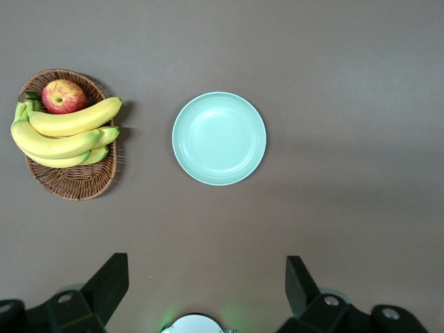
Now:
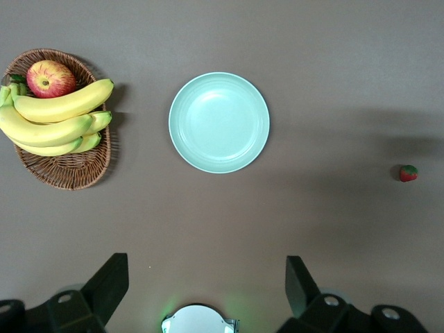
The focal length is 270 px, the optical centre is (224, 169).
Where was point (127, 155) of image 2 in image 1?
[132, 167]
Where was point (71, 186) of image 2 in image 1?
[77, 197]
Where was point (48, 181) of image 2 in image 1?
[55, 191]
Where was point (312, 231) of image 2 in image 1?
[307, 241]
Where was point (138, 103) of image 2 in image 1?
[143, 119]
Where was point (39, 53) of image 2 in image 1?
[54, 72]
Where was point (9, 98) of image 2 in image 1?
[24, 114]
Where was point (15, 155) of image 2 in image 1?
[26, 166]
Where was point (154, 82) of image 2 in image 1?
[159, 100]
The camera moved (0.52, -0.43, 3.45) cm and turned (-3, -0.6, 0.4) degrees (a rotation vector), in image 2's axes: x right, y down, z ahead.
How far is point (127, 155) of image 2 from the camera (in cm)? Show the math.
In image 1: (132, 167)
Lens distortion: small
Without the rotation = (132, 167) rotated by (3, 0.6, -0.4) degrees = (135, 154)
Shift in x = 135 - 127 = 8 px, too small to triangulate
Estimated depth: about 58.0 cm
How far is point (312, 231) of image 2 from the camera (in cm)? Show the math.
In image 1: (307, 241)
Lens distortion: small
Without the rotation = (307, 241) rotated by (3, 0.6, -0.4) degrees = (310, 226)
Shift in y = 226 - 231 = -5 px, too small to triangulate
Estimated depth: about 61.7 cm
